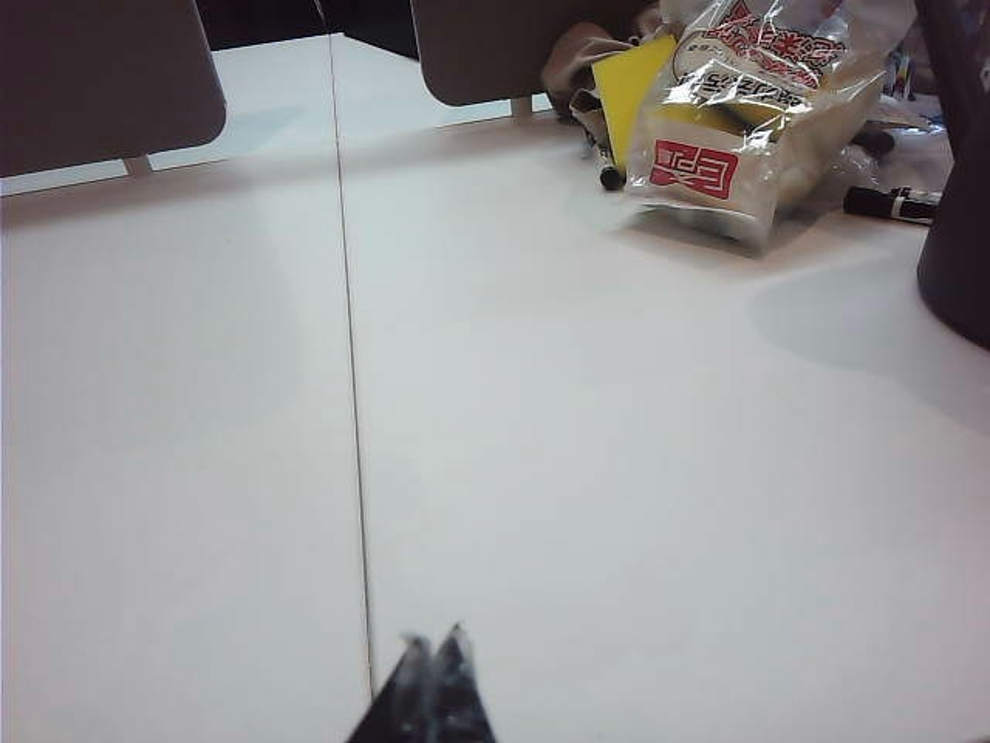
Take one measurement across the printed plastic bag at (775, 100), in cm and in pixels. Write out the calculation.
Physical span: about 13.2 cm
Edges: (679, 45), (848, 142)
Span in the image = sqrt((848 - 679)^2 + (142 - 45)^2) = 195 px
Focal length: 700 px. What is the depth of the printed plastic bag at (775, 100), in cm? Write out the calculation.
Depth = focal length * physical span / span in the image = 700 * 13.2 / 195 = 47.4 cm
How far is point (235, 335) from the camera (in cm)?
43.3
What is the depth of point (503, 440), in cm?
32.6
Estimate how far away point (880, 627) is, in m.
0.23
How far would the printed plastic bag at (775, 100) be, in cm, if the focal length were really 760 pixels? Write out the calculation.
Depth = focal length * physical span / span in the image = 760 * 13.2 / 195 = 51.4 cm
